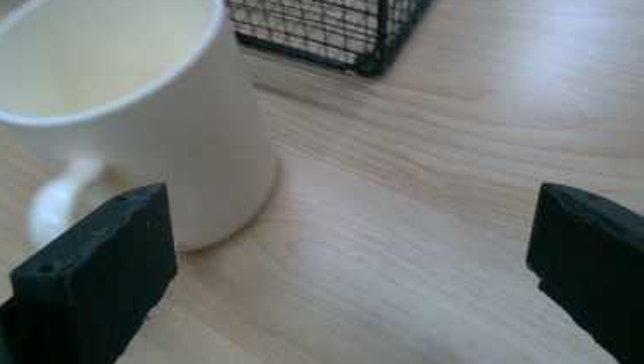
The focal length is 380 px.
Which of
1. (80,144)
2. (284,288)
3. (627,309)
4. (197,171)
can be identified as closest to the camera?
(627,309)

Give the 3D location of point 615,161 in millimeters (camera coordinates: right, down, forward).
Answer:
(139, -10, 177)

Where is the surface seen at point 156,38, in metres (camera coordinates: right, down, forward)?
(-0.071, -0.061, 0.157)

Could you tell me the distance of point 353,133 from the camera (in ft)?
0.67

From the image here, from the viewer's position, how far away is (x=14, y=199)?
201mm

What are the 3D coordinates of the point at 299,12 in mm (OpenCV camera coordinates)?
(-16, -121, 265)

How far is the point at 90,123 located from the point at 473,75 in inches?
7.77

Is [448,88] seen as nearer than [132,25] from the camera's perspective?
No

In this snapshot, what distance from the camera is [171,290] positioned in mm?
164

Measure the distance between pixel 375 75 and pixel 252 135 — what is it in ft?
0.34

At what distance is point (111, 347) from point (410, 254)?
0.12 meters

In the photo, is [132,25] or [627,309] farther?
[132,25]

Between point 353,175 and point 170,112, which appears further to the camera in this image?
point 353,175

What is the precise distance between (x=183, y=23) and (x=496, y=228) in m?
0.16

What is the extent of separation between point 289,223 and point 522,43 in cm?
18.1

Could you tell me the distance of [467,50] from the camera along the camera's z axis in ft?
0.75

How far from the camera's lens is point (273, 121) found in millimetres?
214

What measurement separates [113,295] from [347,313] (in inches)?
4.08

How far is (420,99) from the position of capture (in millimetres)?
212

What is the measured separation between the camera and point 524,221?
166 mm

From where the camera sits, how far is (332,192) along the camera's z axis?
0.18m

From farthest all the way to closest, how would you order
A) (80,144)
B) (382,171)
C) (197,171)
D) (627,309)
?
(382,171)
(197,171)
(80,144)
(627,309)

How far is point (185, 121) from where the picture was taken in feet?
0.39
